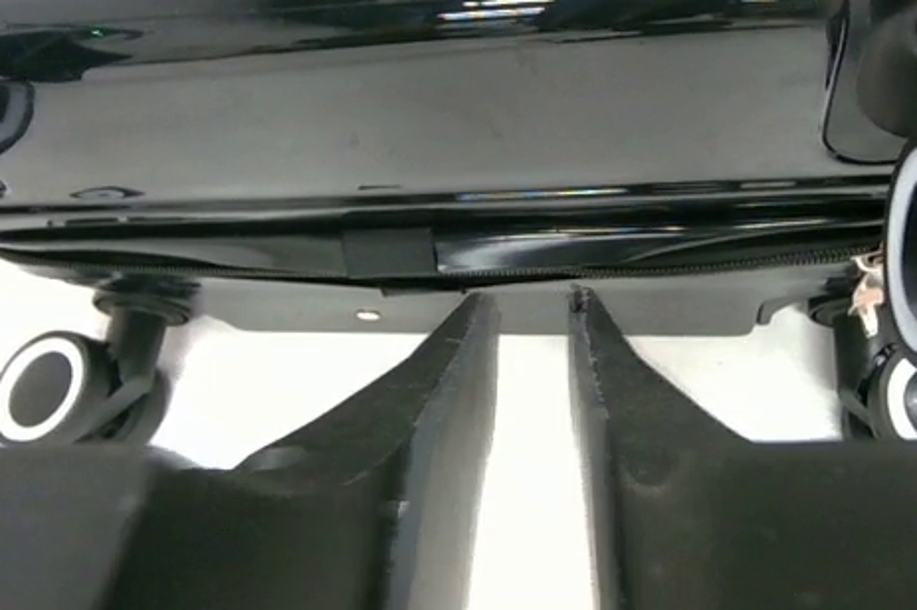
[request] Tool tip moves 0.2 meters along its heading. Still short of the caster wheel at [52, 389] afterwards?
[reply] no
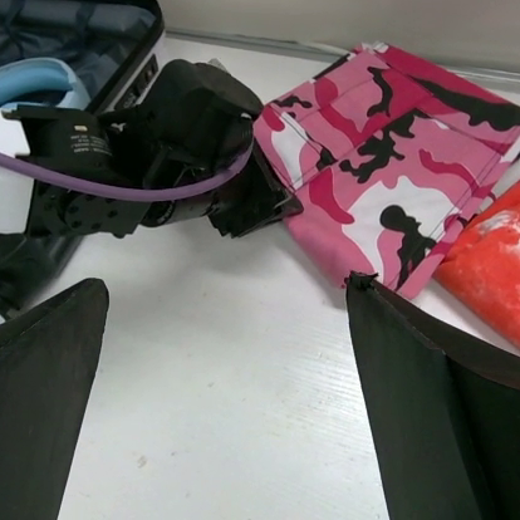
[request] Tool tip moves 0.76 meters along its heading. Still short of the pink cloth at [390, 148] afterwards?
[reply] no
